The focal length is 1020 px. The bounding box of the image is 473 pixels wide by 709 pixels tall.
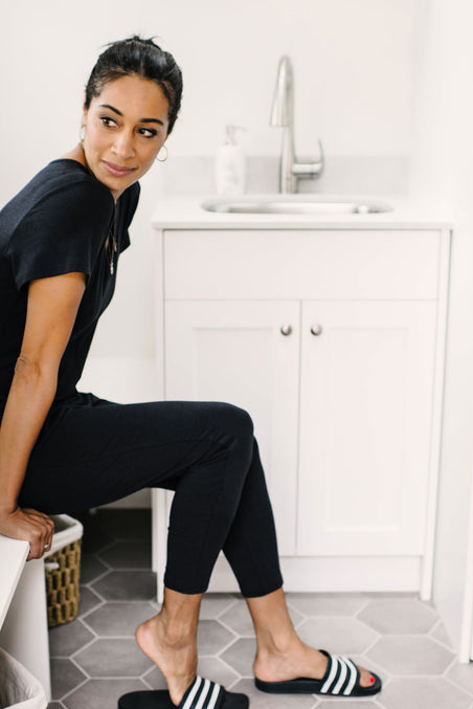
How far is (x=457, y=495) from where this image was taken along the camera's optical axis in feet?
8.02

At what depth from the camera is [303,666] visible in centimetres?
225

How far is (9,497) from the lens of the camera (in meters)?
1.87

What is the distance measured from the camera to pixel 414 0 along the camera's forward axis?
2.89m

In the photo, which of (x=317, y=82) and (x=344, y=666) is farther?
(x=317, y=82)

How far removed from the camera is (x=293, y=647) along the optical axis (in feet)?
7.40

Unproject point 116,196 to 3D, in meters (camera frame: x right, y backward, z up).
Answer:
(-0.24, -2.02, 0.31)

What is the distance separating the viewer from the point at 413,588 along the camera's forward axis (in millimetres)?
2742

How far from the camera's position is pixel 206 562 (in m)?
2.12

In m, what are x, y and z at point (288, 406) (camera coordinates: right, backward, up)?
(0.13, -2.56, -0.13)

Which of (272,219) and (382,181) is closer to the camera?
(272,219)

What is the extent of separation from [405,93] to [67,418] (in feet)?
5.08

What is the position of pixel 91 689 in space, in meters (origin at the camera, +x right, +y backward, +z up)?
(-0.32, -2.24, -0.75)

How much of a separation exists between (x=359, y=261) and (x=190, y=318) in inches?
17.1

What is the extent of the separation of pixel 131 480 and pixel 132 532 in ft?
3.55

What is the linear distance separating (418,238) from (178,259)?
0.58m

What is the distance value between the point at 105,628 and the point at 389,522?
2.56 ft

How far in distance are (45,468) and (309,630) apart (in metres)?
0.91

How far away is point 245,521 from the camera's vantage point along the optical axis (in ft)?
7.19

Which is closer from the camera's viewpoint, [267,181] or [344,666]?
[344,666]

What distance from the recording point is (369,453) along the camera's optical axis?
261 centimetres
